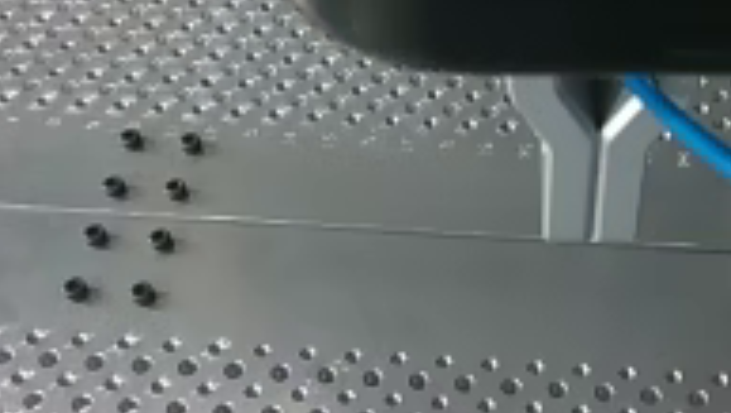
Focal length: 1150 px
please estimate depth for pixel (316, 293)
Report lengths in centimeters. Roughly is fine. Tell me briefly.
=> Maybe 53 cm.
what is distance between pixel (316, 293) and pixel (157, 24)
Report lengths in centimeters. Roughly is fine. Tell me briefly.
=> Estimated: 21 cm.
In terms of distance to the camera, which is greater: pixel (206, 316) or pixel (157, 24)? Answer in a sentence.
=> Pixel (157, 24) lies farther out.
Measure pixel (361, 214) to pixel (5, 138), straight line. Report lengths in centimeters. Roughly is fine. Tell me briefly.
=> Around 19 cm, point to point.
Can you estimate how far pixel (429, 191) is from pixel (206, 316)? Report lengths in centimeters. Roughly is fine. Answer in a sentence.
=> That's roughly 12 cm.
please estimate depth for pixel (429, 191)
Report lengths in centimeters. Roughly is fine. Answer in a sentence.
=> That's 56 cm.
